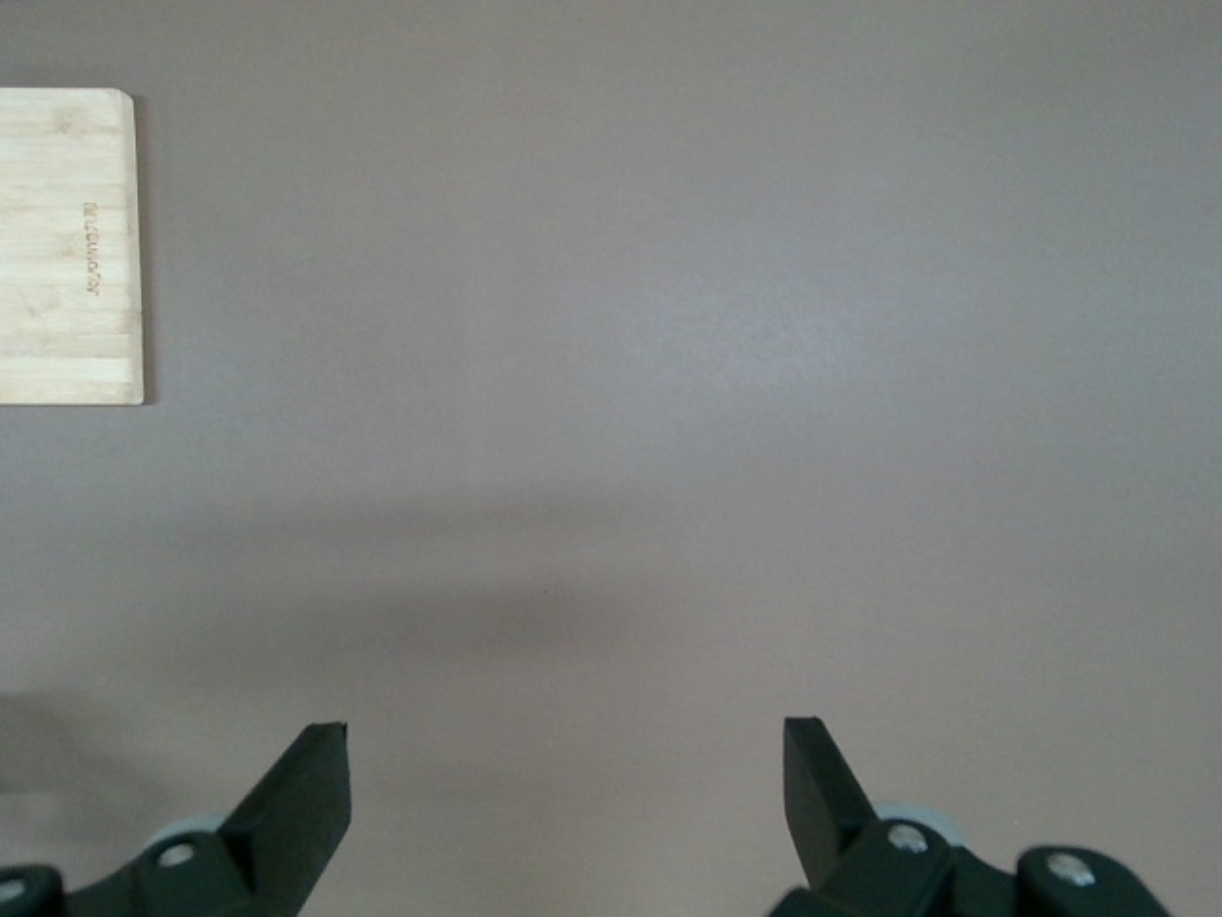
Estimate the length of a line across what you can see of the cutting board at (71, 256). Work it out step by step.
Actual size ≈ 23.6 cm
Edges: (71, 88), (71, 404)
Size in the image = 404 - 88 = 316 px
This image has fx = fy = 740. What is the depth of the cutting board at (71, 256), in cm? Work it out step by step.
Distance = focal length · actual size / size in the image = 740 · 23.6 / 316 = 55.3 cm
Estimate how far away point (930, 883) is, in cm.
9.5
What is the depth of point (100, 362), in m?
0.563
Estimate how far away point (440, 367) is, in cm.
57.1
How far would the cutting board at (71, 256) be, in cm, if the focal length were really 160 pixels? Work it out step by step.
Distance = focal length · actual size / size in the image = 160 · 23.6 / 316 = 11.9 cm
